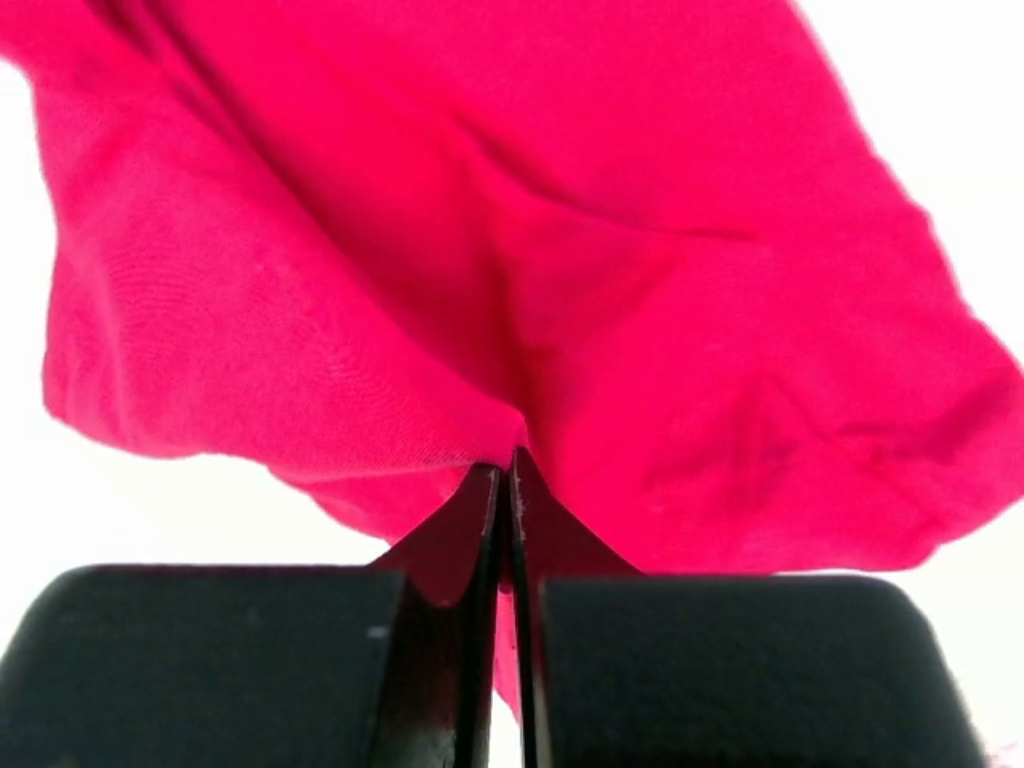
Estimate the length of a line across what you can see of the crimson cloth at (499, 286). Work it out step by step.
True size ≈ 30.1 cm
Edge pixels: (53, 286), (954, 286)
Apparent size = 954 − 53 = 901 px
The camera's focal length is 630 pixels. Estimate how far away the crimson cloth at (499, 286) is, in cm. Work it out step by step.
Depth = focal length × true size ÷ apparent size = 630 × 30.1 ÷ 901 = 21.0 cm
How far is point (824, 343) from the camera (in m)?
0.221
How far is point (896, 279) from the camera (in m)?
0.222
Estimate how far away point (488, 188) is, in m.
0.204
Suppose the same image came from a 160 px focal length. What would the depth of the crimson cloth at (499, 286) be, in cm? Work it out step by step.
Depth = focal length × true size ÷ apparent size = 160 × 30.1 ÷ 901 = 5.3 cm
